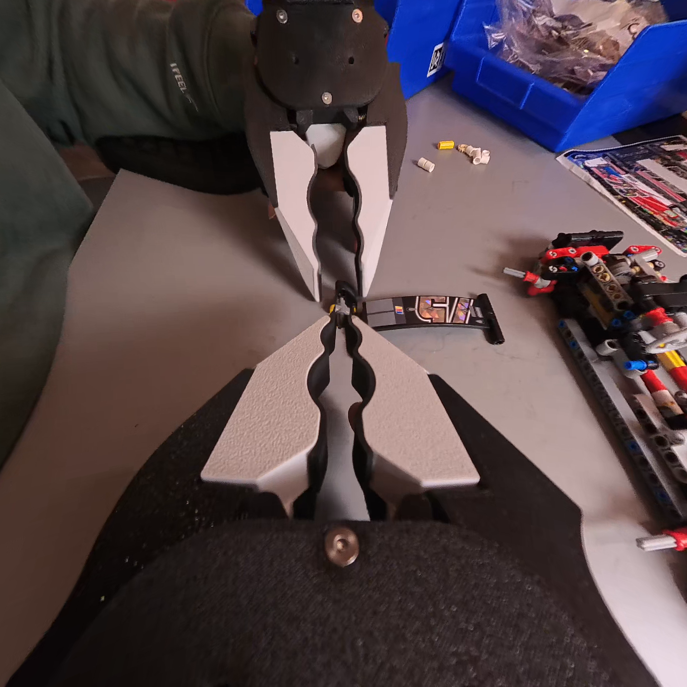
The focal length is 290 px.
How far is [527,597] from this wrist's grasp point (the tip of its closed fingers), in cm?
12.4

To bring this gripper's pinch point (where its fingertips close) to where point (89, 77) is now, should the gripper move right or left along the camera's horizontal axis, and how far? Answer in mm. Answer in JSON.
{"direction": "left", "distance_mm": 202}

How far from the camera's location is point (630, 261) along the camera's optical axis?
0.195 metres

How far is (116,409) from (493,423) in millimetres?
217

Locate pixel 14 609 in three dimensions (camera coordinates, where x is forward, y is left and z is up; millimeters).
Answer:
(120, 137, -111)

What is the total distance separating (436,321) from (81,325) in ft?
0.764

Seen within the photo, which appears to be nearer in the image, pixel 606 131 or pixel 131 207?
pixel 131 207

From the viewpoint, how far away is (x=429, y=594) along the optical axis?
44 millimetres

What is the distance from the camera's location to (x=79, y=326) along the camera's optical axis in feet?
0.624

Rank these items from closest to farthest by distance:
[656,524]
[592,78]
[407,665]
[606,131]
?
1. [407,665]
2. [656,524]
3. [592,78]
4. [606,131]

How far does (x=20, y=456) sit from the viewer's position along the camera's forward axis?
14.9 cm

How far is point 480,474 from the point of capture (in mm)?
65

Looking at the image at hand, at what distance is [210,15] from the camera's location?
22.0cm

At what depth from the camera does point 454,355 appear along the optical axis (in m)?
0.191

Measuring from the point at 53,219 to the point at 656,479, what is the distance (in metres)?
0.407

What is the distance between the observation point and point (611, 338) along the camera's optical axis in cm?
18.1

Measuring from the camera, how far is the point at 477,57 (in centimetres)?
33.8

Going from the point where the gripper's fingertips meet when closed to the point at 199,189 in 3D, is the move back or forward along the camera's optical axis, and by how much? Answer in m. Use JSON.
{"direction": "forward", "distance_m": 0.113}

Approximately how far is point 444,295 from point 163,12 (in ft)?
1.019

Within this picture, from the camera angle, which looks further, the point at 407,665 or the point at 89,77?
the point at 89,77

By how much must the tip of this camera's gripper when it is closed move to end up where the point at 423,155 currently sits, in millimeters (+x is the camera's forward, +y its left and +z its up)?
(162, -87, 190)

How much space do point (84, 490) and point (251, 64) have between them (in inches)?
9.54

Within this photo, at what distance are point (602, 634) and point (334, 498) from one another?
117mm

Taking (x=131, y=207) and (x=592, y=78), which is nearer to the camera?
(x=131, y=207)

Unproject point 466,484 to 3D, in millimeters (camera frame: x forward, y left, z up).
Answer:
(63, -27, -31)

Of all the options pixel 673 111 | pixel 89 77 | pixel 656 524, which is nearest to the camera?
pixel 656 524

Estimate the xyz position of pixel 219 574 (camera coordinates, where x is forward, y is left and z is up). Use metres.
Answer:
(0.046, 0.020, -0.037)
